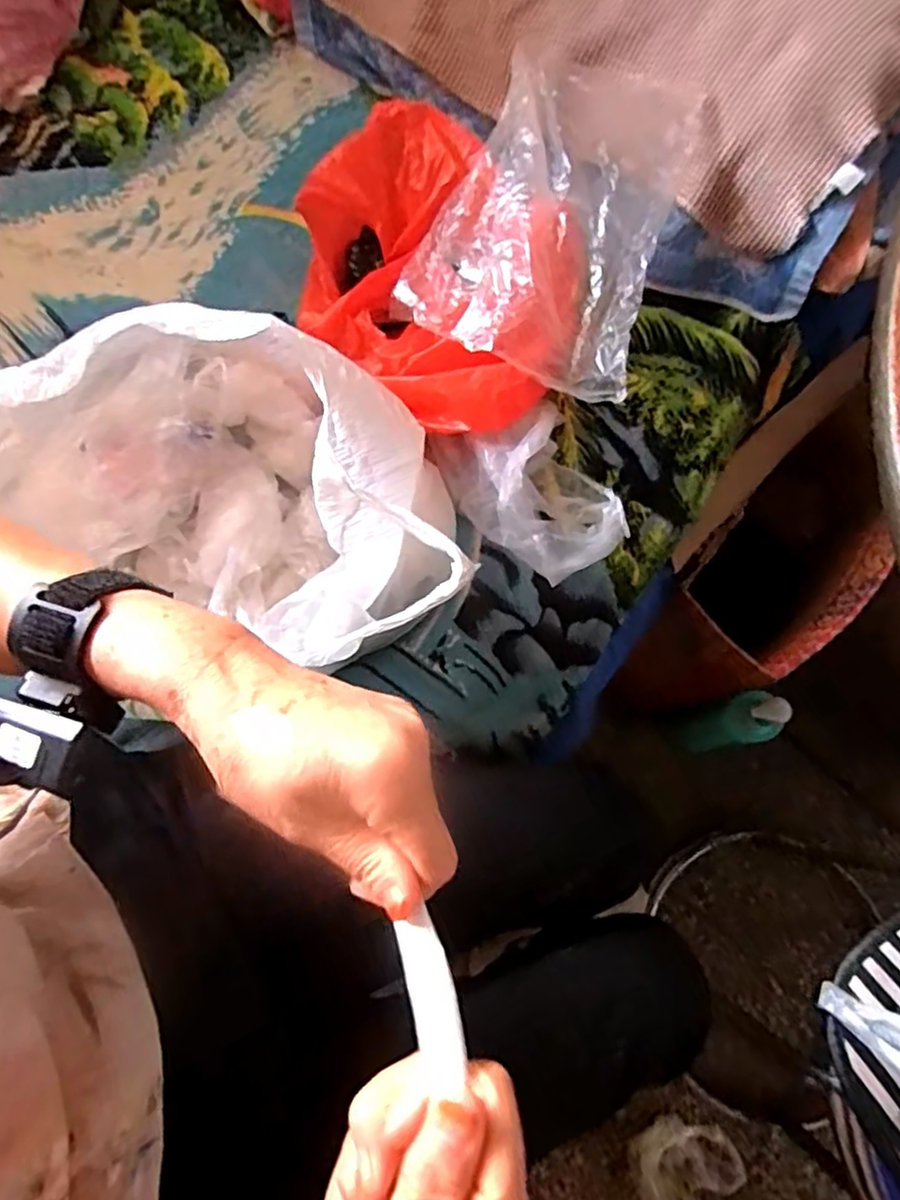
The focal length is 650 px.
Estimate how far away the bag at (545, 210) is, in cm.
56.6
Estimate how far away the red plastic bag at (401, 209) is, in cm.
59.6
